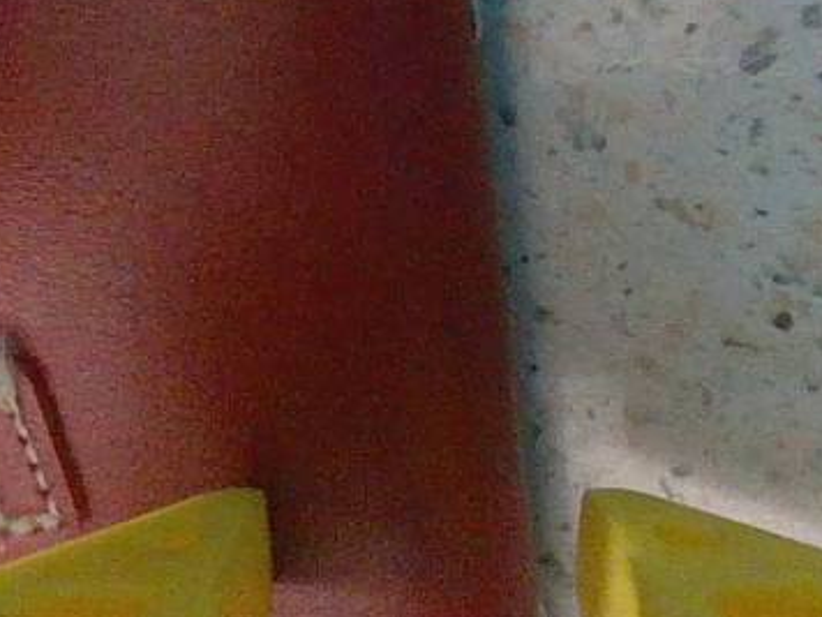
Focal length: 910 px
Q: How far am I from the card holder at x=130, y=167, measured at the fingertips (centimetres)?
A: 4.7 centimeters
